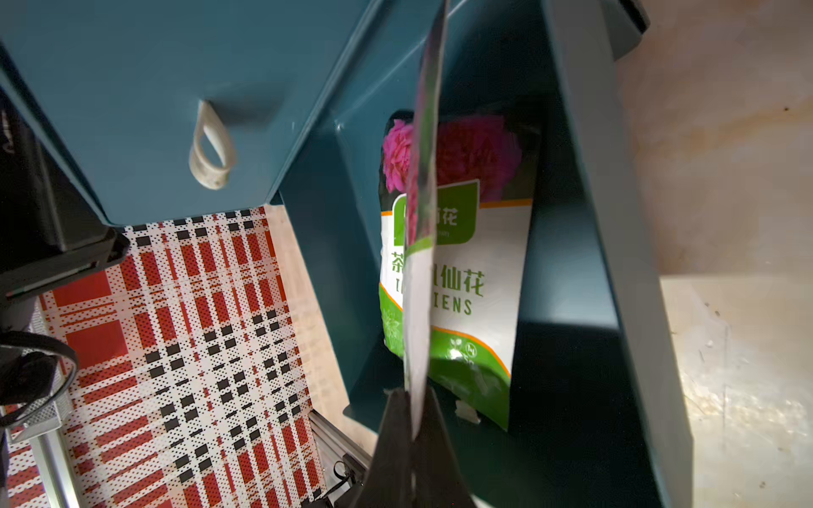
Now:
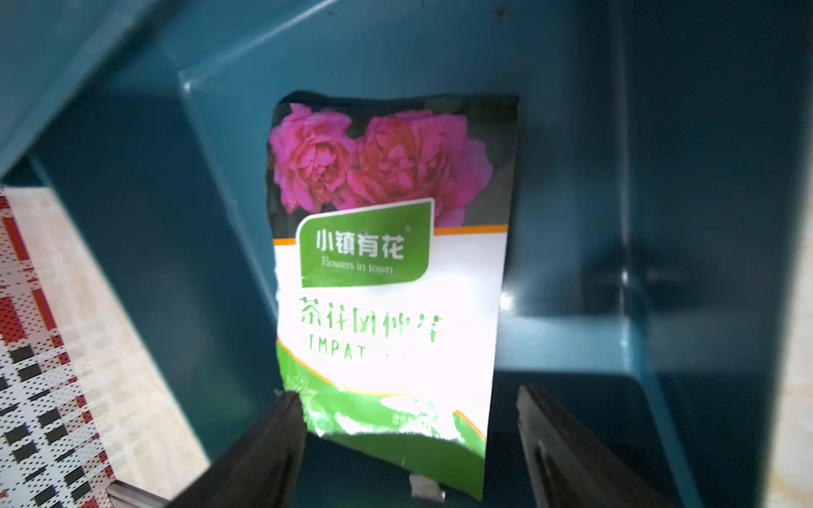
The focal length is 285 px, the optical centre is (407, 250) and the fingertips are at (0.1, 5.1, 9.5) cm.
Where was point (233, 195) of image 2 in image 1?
[360, 193]
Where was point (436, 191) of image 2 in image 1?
[481, 173]
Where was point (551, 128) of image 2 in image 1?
[566, 122]
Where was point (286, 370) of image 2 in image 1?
[383, 305]
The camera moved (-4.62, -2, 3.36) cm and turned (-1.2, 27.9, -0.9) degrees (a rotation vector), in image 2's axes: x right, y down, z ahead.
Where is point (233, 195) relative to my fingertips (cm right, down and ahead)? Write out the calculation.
In image 1: (360, 193)
Lens distortion: small
With the camera's turn undone = (360, 193) rotated by (1.2, -27.9, 0.9) degrees = (191, 170)
Shift in x = 191 - 233 = -42 px
Pixels from centre = 191 - 407 = -216 px
Depth = (focal length × move right - pixels from centre × move ahead) / shift = (285 × (-4.62) - (-216) × 3.36) / (-42) = (-1316.7 - (-725.76)) / (-42) = -590.94 / (-42) = 14.1 cm
Right of the camera = (x - centre x) × depth / focal length = (233 - 407) × 14.1 / 285 = -8.6 cm
Down from the camera = (y - centre y) × depth / focal length = (195 - 250) × 14.1 / 285 = -2.7 cm
From the fingertips = (right, down, depth) - fingertips = (-8.6, -2.7, 14.1) - (0.1, 5.1, 9.5) = (-8.7, -7.8, 4.6) cm
Between the fingers? no
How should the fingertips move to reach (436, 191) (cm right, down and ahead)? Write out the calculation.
In image 1: (481, 173)
Lens distortion: small
With the camera's turn undone = (481, 173) rotated by (1.2, -27.9, 0.9) degrees = (341, 167)
Shift in x = 341 - 436 = -95 px
Pixels from centre = 341 - 407 = -66 px
Depth = (focal length × move right - pixels from centre × move ahead) / shift = (285 × (-4.62) - (-66) × 3.36) / (-95) = (-1316.7 - (-221.76)) / (-95) = -1094.94 / (-95) = 11.5 cm
Right of the camera = (x - centre x) × depth / focal length = (436 - 407) × 11.5 / 285 = 1.2 cm
Down from the camera = (y - centre y) × depth / focal length = (191 - 250) × 11.5 / 285 = -2.4 cm
From the fingertips = (right, down, depth) - fingertips = (1.2, -2.4, 11.5) - (0.1, 5.1, 9.5) = (1.1, -7.5, 2.0) cm
Between the fingers? no
